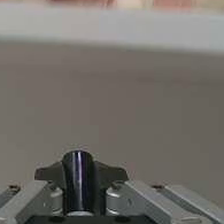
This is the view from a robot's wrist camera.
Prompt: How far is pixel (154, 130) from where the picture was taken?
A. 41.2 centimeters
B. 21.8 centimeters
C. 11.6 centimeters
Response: A

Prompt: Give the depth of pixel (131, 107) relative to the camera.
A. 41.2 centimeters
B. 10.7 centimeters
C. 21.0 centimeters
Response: A

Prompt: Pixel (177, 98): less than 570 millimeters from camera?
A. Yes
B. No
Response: A

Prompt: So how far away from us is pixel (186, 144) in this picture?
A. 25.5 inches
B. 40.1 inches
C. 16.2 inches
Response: C

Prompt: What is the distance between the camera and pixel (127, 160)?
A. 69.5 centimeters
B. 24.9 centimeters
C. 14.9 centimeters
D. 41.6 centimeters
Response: D

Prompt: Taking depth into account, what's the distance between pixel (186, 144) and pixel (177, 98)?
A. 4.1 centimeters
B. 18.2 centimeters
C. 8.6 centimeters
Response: A

